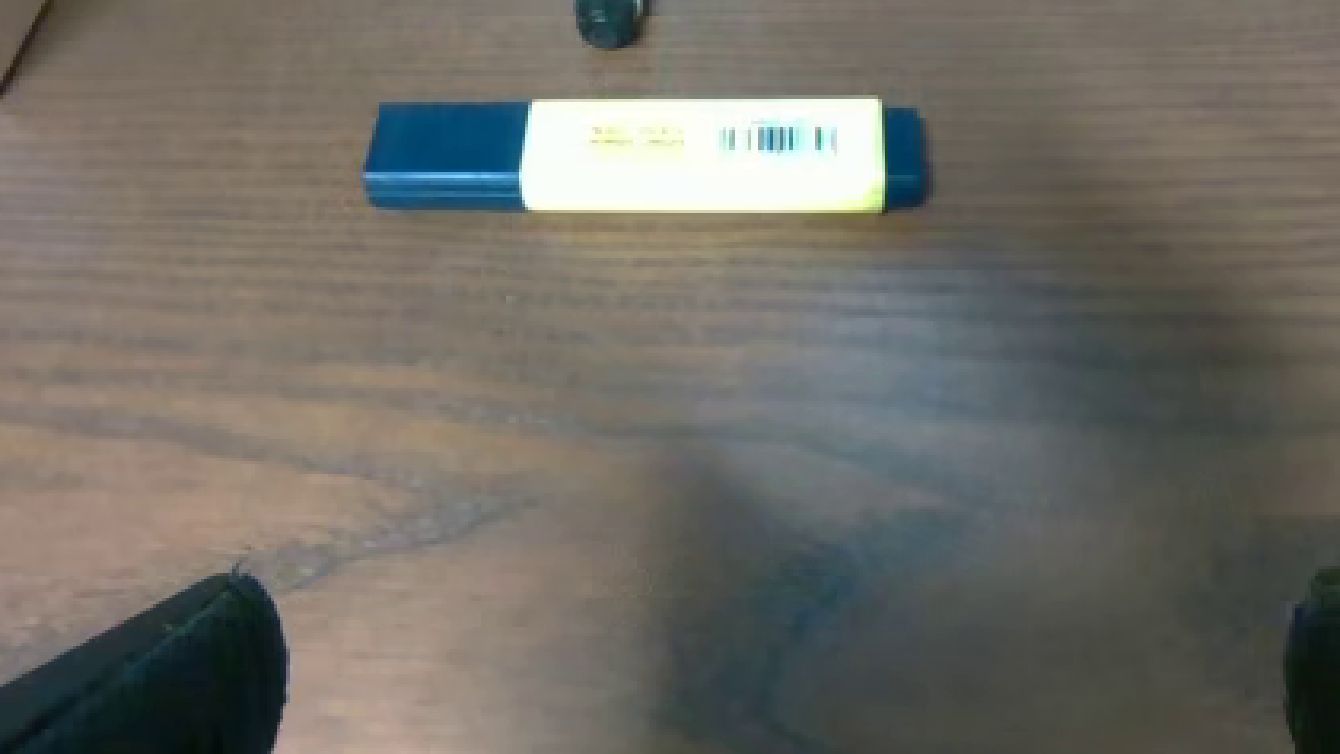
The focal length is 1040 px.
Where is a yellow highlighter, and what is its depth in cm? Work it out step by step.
Position in the image: (526, 154)
Edges: (370, 155), (924, 155)
Apparent span = 924 - 370 = 554 px
Real span ≈ 11.6 cm
Depth = focal length × real span / apparent span = 1040 × 11.6 / 554 = 21.8 cm
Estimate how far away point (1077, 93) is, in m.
0.237
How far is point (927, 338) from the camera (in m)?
0.208
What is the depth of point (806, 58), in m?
0.245
